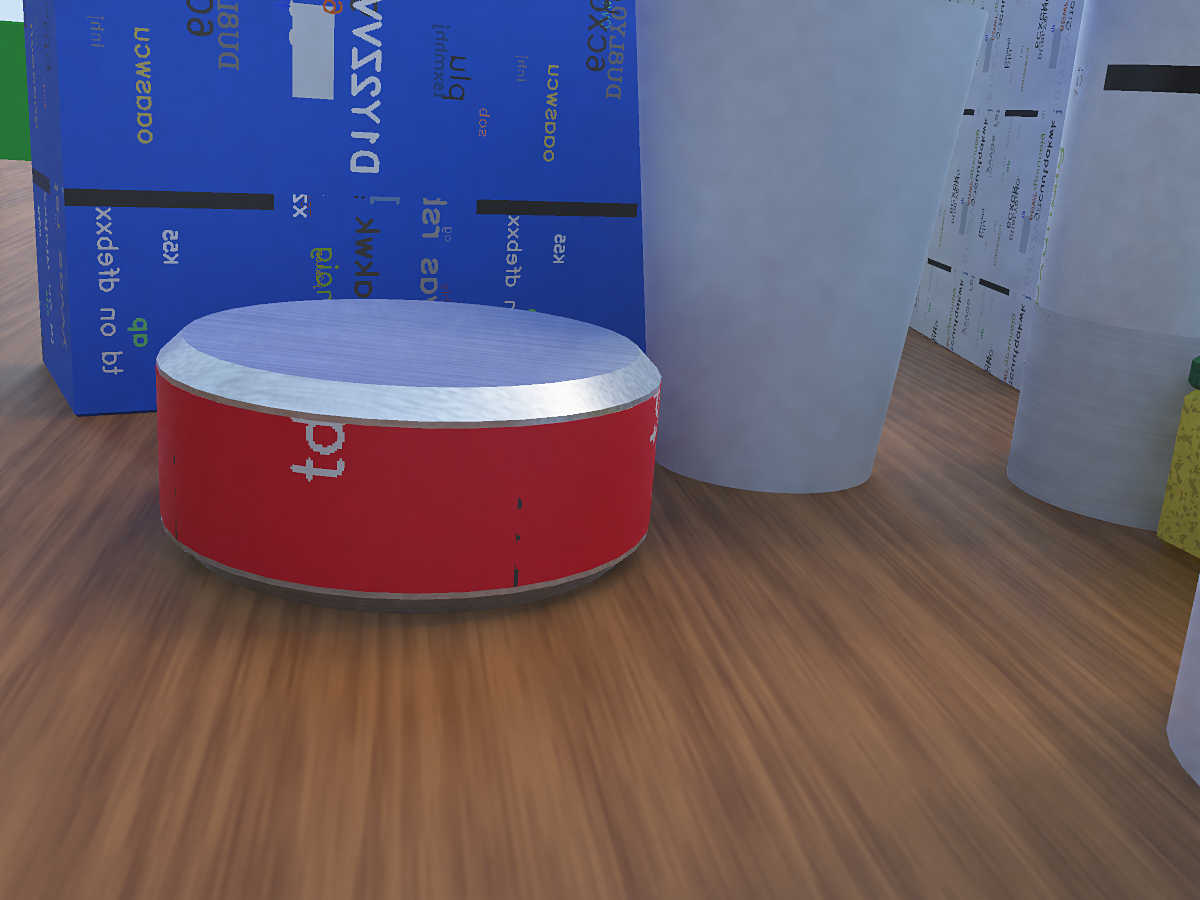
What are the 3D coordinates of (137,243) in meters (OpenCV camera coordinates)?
(-0.102, -0.046, 0.270)

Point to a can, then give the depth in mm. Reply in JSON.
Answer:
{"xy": [405, 452], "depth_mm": 172}

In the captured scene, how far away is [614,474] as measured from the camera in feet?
0.629

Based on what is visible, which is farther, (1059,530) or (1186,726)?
(1059,530)

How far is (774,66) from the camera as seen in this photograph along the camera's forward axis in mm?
225

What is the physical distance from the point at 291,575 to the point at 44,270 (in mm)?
167

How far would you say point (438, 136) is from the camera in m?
0.298

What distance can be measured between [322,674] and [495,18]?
19.1 centimetres

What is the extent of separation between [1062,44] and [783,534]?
20.8 cm

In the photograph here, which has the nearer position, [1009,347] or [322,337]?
[322,337]

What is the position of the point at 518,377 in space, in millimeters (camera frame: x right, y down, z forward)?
(-12, -11, 184)

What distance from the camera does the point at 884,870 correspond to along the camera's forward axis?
128 millimetres

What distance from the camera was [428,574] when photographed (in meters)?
0.178

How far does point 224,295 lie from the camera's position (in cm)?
28.3

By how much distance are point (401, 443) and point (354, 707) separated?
0.038 metres

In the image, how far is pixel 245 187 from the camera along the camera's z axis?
0.279 meters

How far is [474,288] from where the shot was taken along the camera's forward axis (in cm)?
31.4
